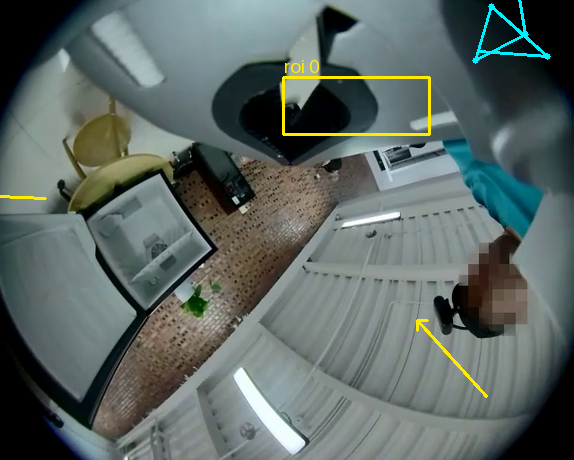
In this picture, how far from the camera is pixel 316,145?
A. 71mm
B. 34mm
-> A
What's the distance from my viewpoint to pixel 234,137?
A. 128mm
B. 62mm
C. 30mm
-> B
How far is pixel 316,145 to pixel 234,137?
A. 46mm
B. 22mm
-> A
